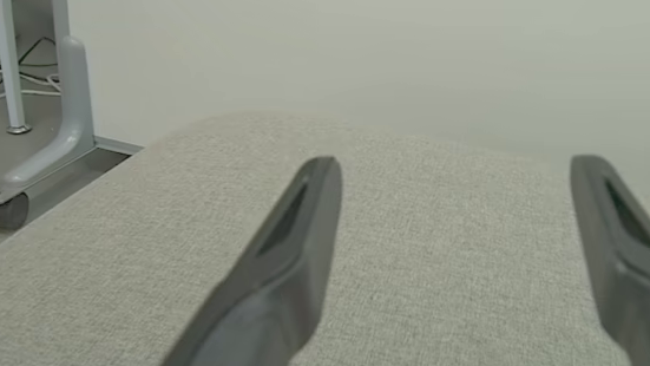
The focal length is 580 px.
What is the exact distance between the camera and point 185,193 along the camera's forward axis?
40.3 cm

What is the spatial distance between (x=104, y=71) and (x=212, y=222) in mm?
714

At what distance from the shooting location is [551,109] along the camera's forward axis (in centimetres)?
75.4

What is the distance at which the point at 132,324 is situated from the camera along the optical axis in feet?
0.992

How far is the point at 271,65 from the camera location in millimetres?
881

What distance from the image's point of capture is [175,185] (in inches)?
16.21

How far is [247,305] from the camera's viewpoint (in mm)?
78

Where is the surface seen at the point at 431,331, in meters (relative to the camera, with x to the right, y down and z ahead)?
(0.052, 0.072, 0.292)

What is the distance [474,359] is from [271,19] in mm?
663

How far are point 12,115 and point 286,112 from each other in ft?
3.114

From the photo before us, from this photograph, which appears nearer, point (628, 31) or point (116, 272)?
point (116, 272)

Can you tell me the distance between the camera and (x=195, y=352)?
0.241ft

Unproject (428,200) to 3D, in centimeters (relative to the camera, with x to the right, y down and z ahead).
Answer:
(7.0, 1.3, 40.0)

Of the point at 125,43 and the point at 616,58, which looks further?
the point at 125,43

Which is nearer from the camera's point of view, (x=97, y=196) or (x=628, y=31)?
(x=97, y=196)

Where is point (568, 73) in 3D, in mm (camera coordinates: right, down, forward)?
(319, -140, 720)

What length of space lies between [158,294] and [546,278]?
20.2cm

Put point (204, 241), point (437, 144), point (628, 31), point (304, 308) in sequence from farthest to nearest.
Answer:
1. point (628, 31)
2. point (437, 144)
3. point (204, 241)
4. point (304, 308)

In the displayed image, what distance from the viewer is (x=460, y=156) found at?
18.50 inches

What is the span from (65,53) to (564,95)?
0.773 meters

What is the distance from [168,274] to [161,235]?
0.037 meters

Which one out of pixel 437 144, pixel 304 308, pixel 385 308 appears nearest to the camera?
pixel 304 308

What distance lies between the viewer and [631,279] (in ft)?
0.234
